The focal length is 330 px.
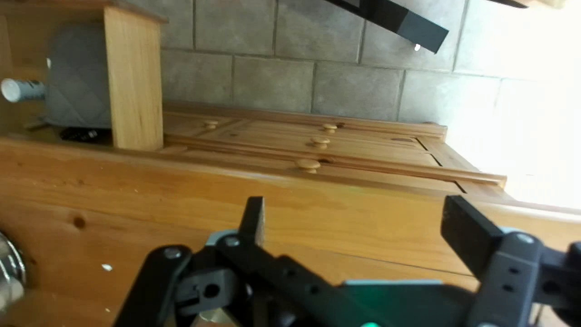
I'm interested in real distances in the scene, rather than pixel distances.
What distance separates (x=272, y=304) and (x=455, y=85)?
1.217m

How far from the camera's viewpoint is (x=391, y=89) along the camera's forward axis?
1172 mm

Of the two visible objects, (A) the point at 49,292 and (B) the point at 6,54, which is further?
(B) the point at 6,54

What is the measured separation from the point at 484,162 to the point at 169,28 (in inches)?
49.25

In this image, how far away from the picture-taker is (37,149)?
0.451 meters

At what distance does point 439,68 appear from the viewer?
1.127m

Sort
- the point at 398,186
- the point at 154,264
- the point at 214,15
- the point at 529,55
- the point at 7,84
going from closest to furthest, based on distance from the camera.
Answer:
1. the point at 154,264
2. the point at 398,186
3. the point at 7,84
4. the point at 529,55
5. the point at 214,15

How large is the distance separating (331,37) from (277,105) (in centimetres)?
30.7

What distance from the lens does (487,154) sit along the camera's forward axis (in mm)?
1167

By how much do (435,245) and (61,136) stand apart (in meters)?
0.680

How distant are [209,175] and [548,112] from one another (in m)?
1.188

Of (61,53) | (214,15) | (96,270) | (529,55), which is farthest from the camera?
(214,15)

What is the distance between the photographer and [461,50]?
1.100 metres

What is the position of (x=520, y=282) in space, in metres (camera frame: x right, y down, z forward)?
(0.060, 0.030, 0.087)

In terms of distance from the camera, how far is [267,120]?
1.121 meters

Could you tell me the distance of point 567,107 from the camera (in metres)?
1.087

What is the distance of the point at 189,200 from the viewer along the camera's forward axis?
42.6 centimetres

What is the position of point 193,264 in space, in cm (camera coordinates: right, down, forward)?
(-3.3, 3.2, 11.0)

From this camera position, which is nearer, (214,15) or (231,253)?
(231,253)

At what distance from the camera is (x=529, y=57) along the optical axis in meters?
1.071

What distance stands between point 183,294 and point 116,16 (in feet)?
1.855

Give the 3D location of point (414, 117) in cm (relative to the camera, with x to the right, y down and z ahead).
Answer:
(43.4, -17.1, 118.2)

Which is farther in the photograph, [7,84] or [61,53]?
[61,53]
